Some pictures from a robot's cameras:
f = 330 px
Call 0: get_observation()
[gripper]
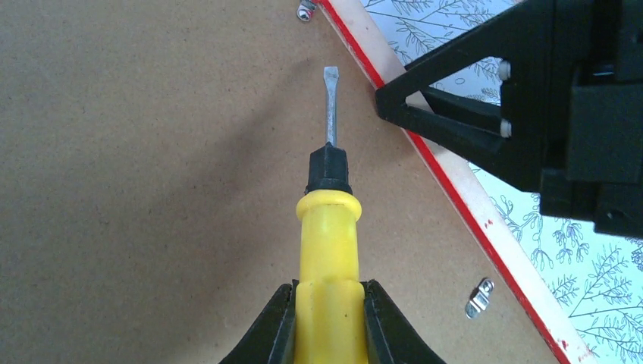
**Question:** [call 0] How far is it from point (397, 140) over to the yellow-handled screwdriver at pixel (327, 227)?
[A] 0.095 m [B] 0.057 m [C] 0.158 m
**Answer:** [A] 0.095 m

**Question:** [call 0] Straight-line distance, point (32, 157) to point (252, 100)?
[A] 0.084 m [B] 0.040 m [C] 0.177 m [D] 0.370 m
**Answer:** [A] 0.084 m

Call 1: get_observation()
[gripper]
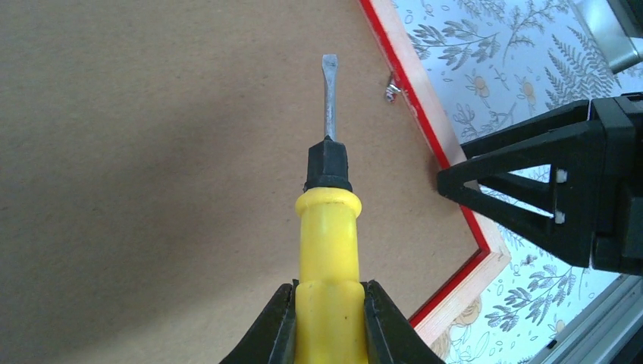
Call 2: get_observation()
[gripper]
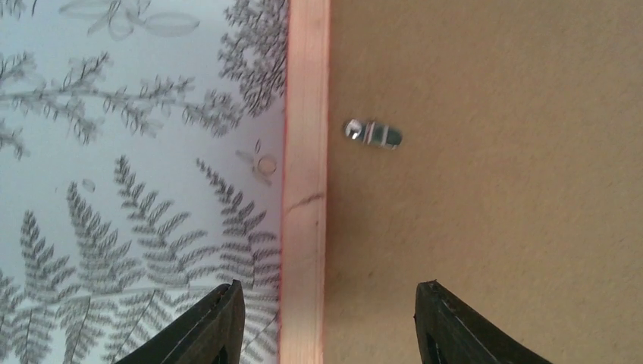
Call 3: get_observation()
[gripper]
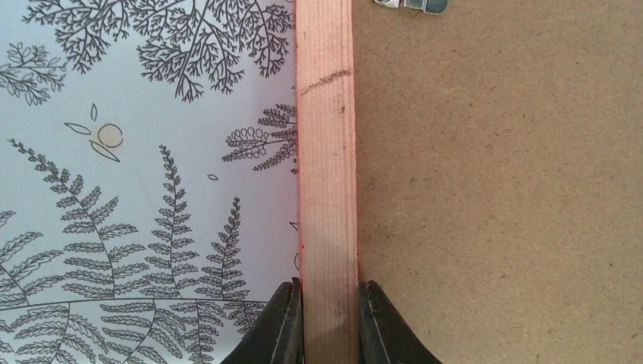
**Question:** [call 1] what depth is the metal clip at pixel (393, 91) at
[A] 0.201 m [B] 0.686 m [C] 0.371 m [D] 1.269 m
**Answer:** [A] 0.201 m

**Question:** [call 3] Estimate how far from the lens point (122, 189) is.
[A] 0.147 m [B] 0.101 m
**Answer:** [B] 0.101 m

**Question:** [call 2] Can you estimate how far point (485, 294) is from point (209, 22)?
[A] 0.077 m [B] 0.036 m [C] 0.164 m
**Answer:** [C] 0.164 m

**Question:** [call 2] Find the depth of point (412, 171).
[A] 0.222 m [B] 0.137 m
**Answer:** [B] 0.137 m

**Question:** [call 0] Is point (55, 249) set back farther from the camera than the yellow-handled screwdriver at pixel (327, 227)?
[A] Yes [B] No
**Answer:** [A] Yes

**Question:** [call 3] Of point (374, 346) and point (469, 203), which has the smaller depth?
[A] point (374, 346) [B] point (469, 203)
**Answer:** [A] point (374, 346)

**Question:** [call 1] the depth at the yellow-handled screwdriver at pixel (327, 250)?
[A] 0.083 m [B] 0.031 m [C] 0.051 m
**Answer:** [A] 0.083 m

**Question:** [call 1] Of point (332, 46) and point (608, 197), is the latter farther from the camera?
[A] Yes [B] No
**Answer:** [B] No

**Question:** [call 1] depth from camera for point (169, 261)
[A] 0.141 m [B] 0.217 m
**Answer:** [A] 0.141 m

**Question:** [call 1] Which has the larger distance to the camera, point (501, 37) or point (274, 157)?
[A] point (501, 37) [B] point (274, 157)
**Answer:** [A] point (501, 37)

